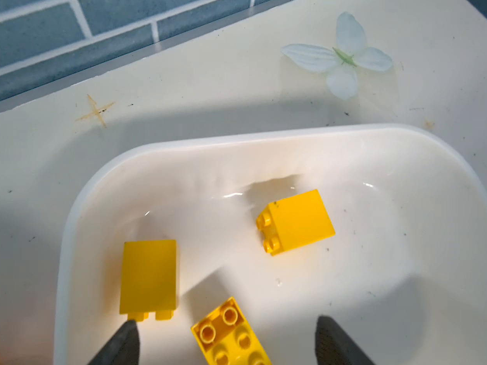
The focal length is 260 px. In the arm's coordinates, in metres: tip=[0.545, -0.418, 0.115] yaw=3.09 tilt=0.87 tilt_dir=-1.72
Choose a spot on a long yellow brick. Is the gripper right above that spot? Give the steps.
Long yellow brick: pixel (235, 348)
Spot straight below the gripper: (211, 314)
Gap right in the picture ≈ 0.014 m
Gap up in the picture ≈ -0.016 m
Picture right, in the arm's axes = (cos(yaw), sin(yaw)) = (cos(3.09), sin(3.09)) = (-0.999, 0.052)
Picture up, in the arm's axes = (-sin(yaw), cos(yaw)) = (-0.052, -0.999)
Move = gap right * picture right + gap up * picture up = 0.014 * (-0.999, 0.052) + (-0.016) * (-0.052, -0.999) = (-0.013, 0.017) m
Target = tip + move = (0.545, -0.418) + (-0.013, 0.017) = (0.532, -0.401) m
Distance to move = sqrt((-0.013)^2 + 0.017^2) = 0.021 m
Lined up (within 0.02 m)? 0.021 >= 0.02, so no
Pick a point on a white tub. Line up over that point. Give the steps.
White tub: pixel (227, 143)
Spot straight below the gripper: (211, 314)
Gap right in the picture ≈ 0.005 m
Gap up in the picture ≈ 0.088 m
Picture right, in the arm's axes = (cos(yaw), sin(yaw)) = (cos(3.09), sin(3.09)) = (-0.999, 0.052)
Picture up, in the arm's axes = (-sin(yaw), cos(yaw)) = (-0.052, -0.999)
Move = gap right * picture right + gap up * picture up = 0.005 * (-0.999, 0.052) + 0.088 * (-0.052, -0.999) = (-0.010, -0.088) m
Target = tip + move = (0.545, -0.418) + (-0.010, -0.088) = (0.535, -0.506) m
Distance to move = sqrt((-0.010)^2 + (-0.088)^2) = 0.089 m
Lined up before the move (within 0.02 m)? 0.089 >= 0.02, so no
